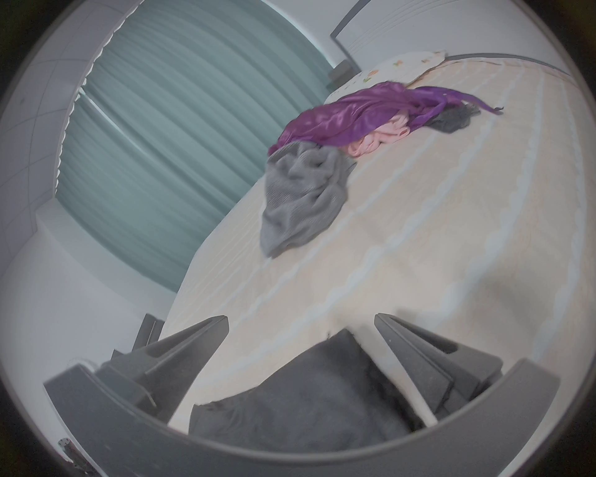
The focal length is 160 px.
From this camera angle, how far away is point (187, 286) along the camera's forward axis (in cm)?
75.5

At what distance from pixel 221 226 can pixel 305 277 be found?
1024mm

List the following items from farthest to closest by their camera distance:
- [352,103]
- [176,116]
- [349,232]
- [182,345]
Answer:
[176,116] → [352,103] → [349,232] → [182,345]

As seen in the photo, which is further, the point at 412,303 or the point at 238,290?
the point at 238,290

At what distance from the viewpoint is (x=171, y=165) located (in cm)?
115.3

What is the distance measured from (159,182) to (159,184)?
0.016 meters

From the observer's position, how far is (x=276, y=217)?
249mm

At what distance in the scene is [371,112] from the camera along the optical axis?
0.785ft

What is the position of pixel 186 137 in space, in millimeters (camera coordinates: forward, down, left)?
(1060, -864, 946)

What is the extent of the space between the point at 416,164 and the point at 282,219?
20.8 centimetres

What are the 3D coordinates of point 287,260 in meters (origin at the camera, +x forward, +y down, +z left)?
(0.256, 0.035, 0.017)

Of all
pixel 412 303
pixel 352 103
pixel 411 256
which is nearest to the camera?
pixel 412 303

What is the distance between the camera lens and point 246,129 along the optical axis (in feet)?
3.747

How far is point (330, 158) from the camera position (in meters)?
0.255

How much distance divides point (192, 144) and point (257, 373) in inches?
63.16

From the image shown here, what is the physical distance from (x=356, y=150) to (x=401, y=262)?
26.0 centimetres

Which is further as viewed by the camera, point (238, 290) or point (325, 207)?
point (238, 290)

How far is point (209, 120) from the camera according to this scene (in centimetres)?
103.2

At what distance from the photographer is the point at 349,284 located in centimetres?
15.5

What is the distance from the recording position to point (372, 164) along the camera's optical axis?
24.9cm

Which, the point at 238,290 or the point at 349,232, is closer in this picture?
the point at 349,232

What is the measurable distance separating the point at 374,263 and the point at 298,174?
157 millimetres

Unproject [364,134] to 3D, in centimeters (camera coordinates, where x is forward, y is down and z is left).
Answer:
(27.2, -20.6, -13.3)
